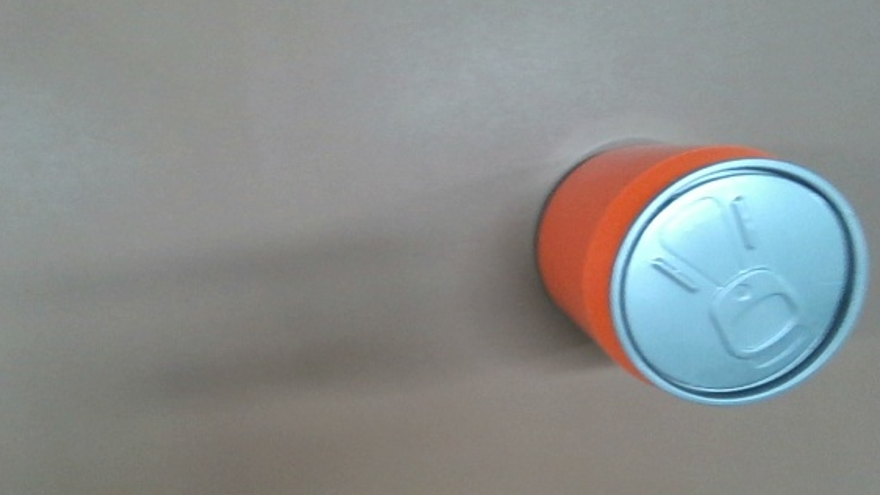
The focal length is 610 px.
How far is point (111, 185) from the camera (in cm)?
58.0
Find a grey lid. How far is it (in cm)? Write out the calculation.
Location: (741, 274)
Edges: (645, 374), (832, 188)
Size in the image = sqrt((832 - 645)^2 + (374 - 188)^2) = 264 px
Actual size: about 16.3 cm
Distance = focal length * actual size / size in the image = 610 * 16.3 / 264 = 37.7 cm
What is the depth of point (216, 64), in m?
0.551
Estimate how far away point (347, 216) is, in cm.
58.5
